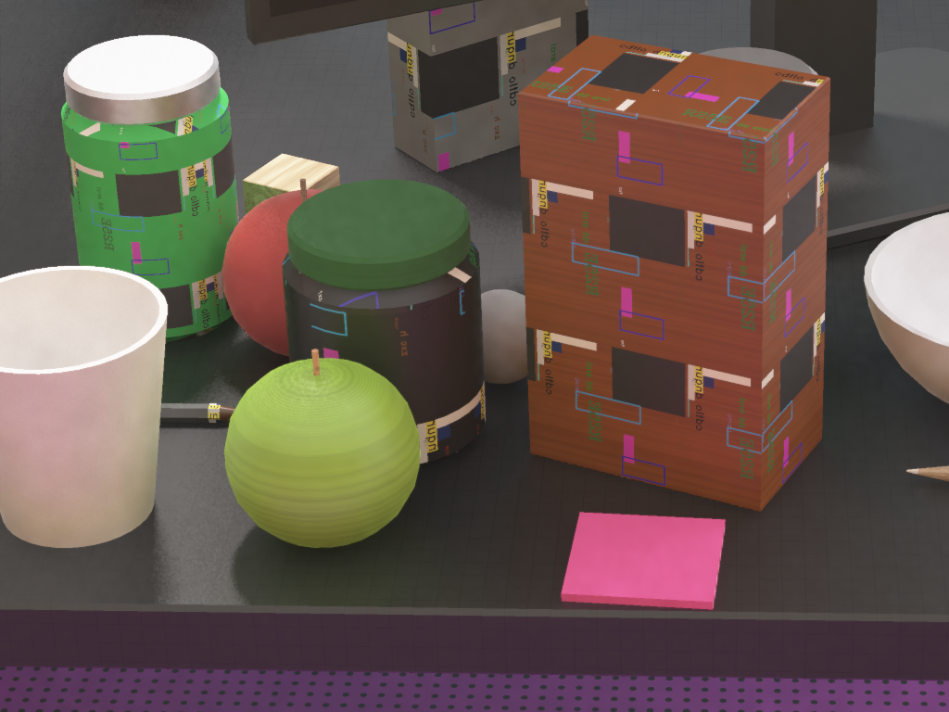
depth separation the tile near (644, 561) to the surface at (847, 20) (mm):
280
the cup near (82, 413) observed depth (mm):
1085
the surface at (143, 143) depth (mm):
1211
the jar near (154, 171) depth (from camera) (mm):
1218
distance from camera to the surface at (20, 310) (mm):
1144
